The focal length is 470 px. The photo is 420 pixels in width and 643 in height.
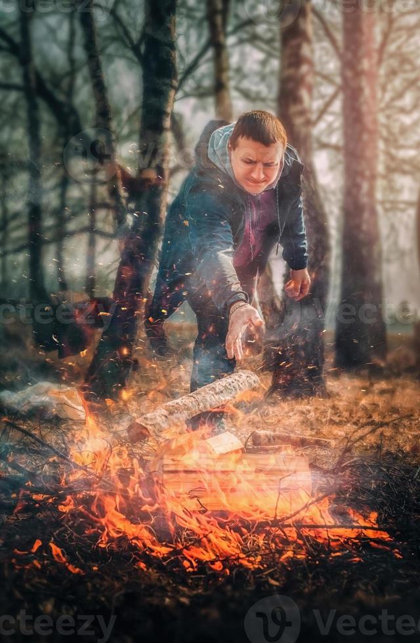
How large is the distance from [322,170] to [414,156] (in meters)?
0.86

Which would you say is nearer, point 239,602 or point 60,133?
point 239,602

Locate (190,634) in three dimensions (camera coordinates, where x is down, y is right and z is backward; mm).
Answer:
(1388, -86, -2068)

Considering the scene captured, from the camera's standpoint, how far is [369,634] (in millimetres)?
2141

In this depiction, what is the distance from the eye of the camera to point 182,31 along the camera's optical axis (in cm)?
396

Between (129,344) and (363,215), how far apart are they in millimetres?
2458

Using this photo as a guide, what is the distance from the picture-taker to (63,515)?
114 inches

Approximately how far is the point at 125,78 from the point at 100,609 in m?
3.88

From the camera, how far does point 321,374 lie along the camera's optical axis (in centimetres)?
434

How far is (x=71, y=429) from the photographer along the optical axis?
13.6ft

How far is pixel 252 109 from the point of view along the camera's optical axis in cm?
389

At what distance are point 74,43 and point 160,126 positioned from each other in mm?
1083

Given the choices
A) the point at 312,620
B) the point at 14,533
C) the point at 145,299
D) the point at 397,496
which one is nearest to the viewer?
the point at 312,620

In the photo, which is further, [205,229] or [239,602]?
[205,229]

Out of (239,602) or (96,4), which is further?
(96,4)

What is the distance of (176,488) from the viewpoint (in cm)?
305

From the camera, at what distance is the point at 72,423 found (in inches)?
164

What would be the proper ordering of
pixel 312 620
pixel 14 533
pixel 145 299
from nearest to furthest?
pixel 312 620, pixel 14 533, pixel 145 299

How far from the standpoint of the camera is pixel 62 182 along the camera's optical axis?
4137 mm

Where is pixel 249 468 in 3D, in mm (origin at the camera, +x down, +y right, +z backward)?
(1005, 272, -3199)

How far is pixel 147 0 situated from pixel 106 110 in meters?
0.98

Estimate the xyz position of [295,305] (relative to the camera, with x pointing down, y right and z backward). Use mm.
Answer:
(-142, 756, -4125)

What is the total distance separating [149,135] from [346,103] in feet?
5.98
